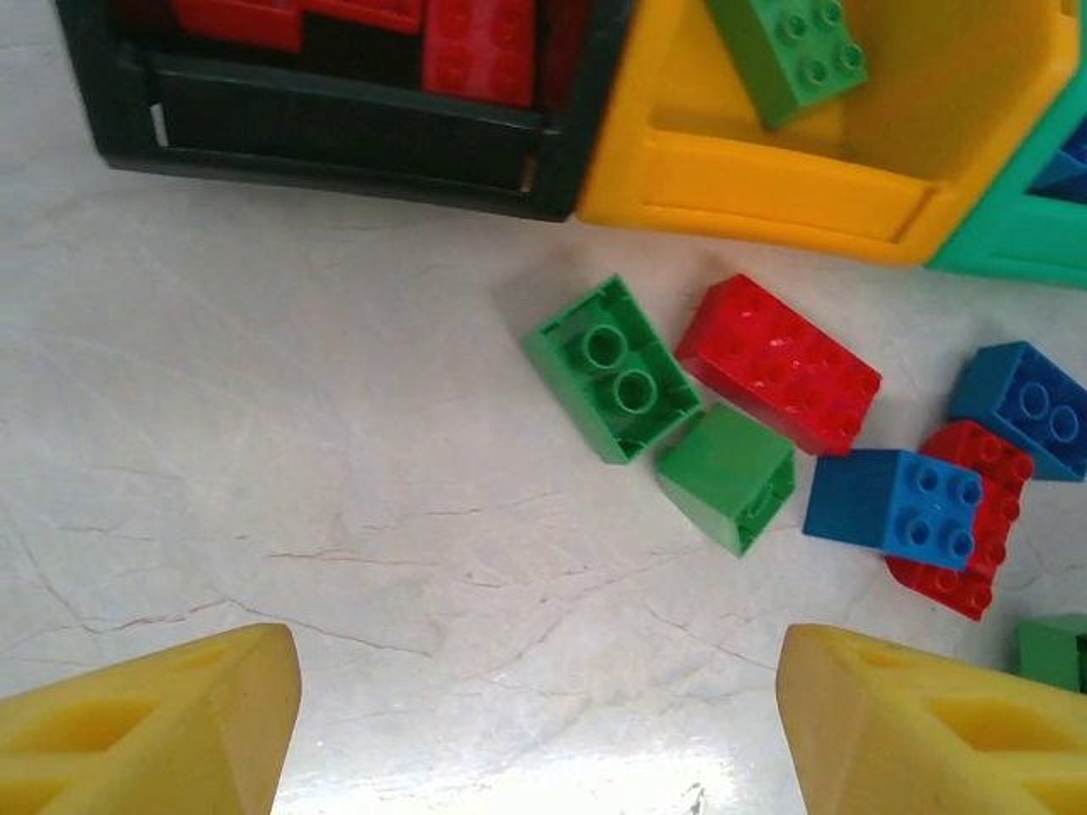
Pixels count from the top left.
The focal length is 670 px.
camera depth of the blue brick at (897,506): 200 millimeters
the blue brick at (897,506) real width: 33 millimeters
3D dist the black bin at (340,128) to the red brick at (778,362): 145 millimeters
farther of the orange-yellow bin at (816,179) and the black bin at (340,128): The orange-yellow bin
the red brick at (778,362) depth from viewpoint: 211 millimeters
